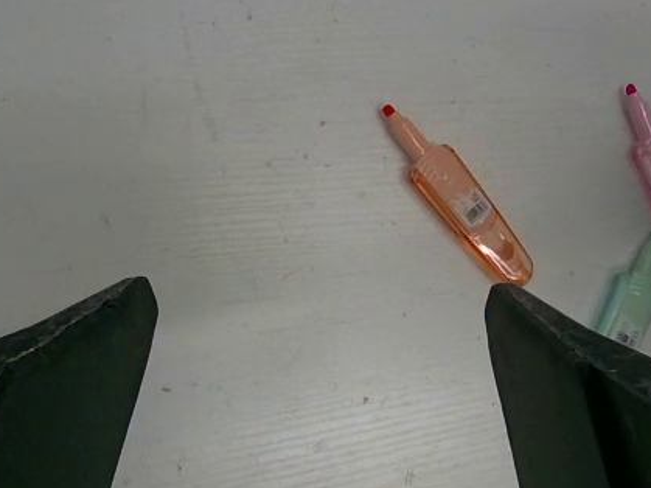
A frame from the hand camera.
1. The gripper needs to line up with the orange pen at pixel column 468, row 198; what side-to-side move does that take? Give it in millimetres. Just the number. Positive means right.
+69
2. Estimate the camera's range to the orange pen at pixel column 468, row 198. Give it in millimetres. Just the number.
306
